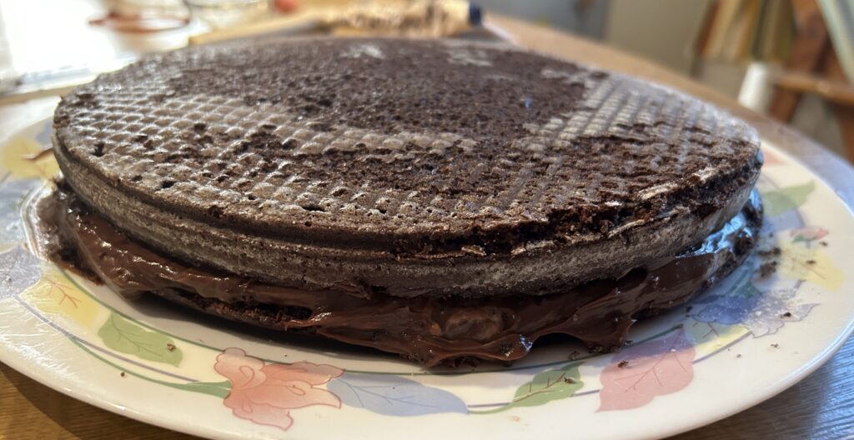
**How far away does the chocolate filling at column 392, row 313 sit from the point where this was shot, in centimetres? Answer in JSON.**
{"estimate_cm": 26.7}

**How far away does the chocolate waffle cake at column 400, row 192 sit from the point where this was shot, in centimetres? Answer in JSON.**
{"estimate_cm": 27.6}

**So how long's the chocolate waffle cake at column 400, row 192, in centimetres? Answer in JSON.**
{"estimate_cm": 20.4}

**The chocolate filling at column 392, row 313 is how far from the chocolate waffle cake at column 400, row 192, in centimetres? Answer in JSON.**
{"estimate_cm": 3.5}

